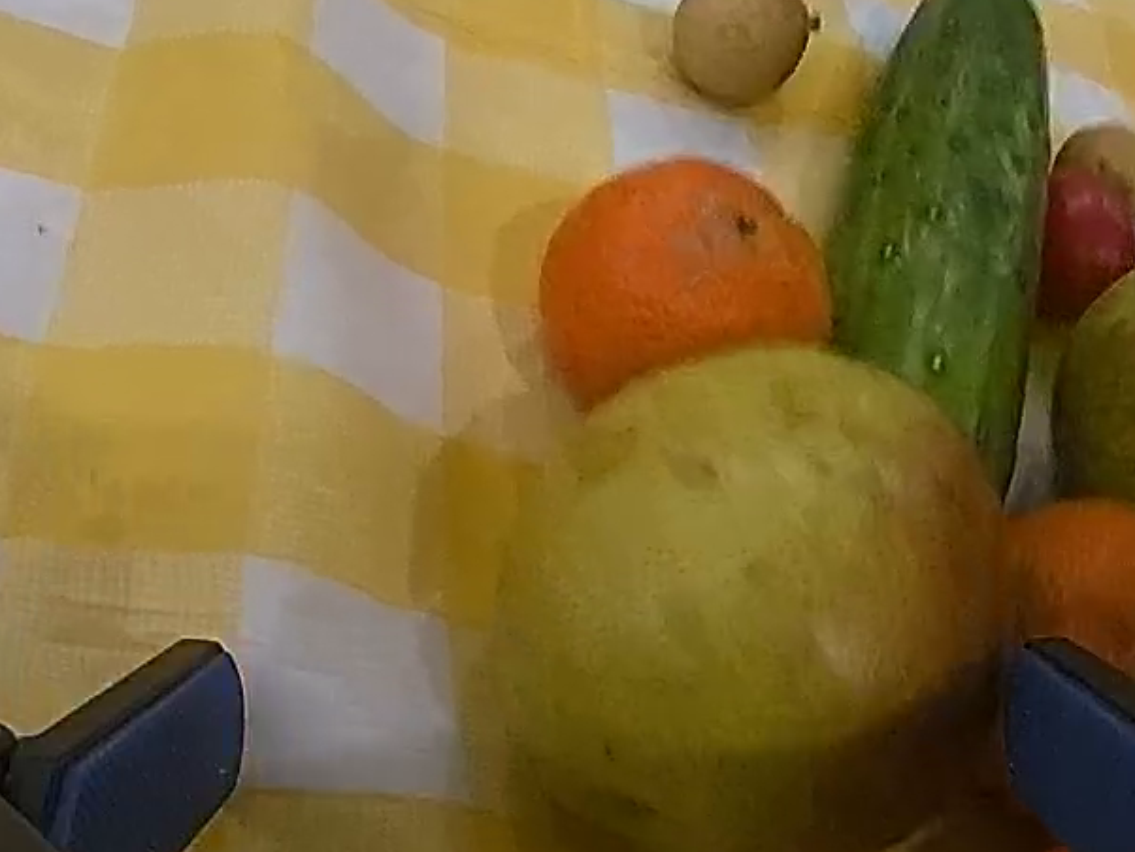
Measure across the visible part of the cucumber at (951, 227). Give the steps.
Actual span ≈ 3.5 cm
Endpoints: (838, 214), (1040, 238)
Span in pixels = √((1040 − 838)² + (238 − 214)²) = 203 px
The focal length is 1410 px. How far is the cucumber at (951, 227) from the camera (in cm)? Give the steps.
Distance from the camera = focal length × actual span / span in pixels = 1410 × 3.5 / 203 = 24.3 cm
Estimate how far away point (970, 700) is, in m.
0.150
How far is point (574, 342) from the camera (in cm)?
20.0
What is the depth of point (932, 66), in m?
0.260
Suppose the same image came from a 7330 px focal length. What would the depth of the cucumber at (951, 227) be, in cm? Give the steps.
Distance from the camera = focal length × actual span / span in pixels = 7330 × 3.5 / 203 = 126.4 cm
